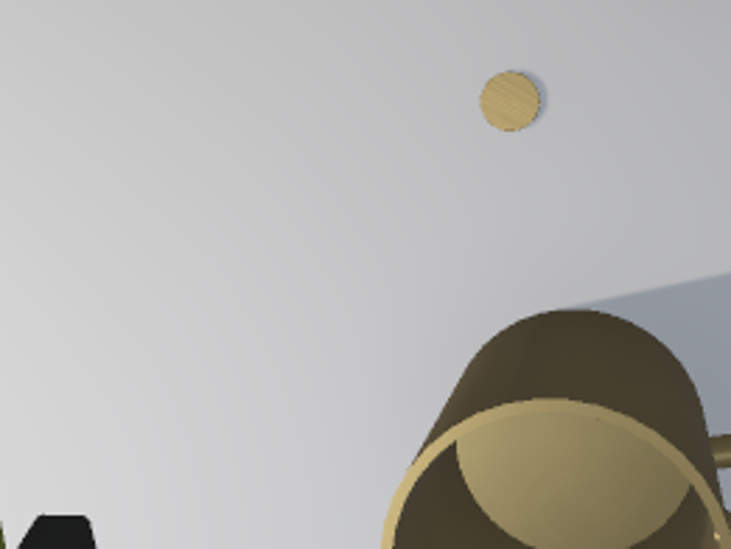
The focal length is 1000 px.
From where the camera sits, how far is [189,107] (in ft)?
1.147

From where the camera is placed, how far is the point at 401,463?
13.93 inches

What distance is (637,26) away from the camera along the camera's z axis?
12.01 inches

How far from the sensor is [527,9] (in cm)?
31.3

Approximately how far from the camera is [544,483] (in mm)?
338

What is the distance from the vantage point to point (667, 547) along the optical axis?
12.29 inches

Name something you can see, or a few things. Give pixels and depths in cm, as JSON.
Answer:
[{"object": "mug", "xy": [581, 530], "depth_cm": 33.8}, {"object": "coin", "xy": [511, 102], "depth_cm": 31.8}]
